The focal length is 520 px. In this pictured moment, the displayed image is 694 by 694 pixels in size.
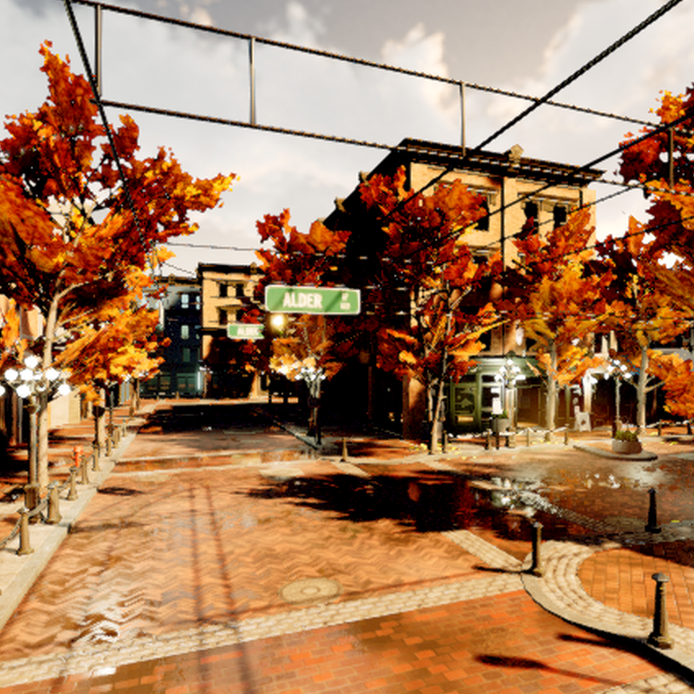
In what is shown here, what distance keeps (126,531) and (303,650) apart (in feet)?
22.3

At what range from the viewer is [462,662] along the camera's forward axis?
609 centimetres

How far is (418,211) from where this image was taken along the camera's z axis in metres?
20.4

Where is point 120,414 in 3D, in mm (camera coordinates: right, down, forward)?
(-16661, 5134, 40200)

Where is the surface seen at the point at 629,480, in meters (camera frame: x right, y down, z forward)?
(8.83, 4.17, 15.53)

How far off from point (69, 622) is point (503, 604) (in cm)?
624

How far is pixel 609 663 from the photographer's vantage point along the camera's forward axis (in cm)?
590

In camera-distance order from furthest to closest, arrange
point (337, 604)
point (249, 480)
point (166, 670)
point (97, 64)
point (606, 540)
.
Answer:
point (249, 480), point (606, 540), point (337, 604), point (166, 670), point (97, 64)

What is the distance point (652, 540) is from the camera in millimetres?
9713

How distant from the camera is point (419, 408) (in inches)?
967

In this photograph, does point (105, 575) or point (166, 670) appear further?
point (105, 575)

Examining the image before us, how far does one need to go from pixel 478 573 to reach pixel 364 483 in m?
7.35

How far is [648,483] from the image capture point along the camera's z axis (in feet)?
49.3

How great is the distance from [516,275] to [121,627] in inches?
861

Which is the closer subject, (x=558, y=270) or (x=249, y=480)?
(x=249, y=480)

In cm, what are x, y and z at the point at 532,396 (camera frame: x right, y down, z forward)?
(1163, 314, 3165)

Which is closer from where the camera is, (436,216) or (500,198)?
(436,216)

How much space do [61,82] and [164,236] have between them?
4680 millimetres

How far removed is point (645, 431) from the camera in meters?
24.5

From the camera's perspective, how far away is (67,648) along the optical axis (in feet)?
22.5

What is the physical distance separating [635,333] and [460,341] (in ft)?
42.7

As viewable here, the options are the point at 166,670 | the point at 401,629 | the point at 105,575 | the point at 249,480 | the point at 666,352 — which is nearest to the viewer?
the point at 166,670

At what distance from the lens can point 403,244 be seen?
19.3 metres
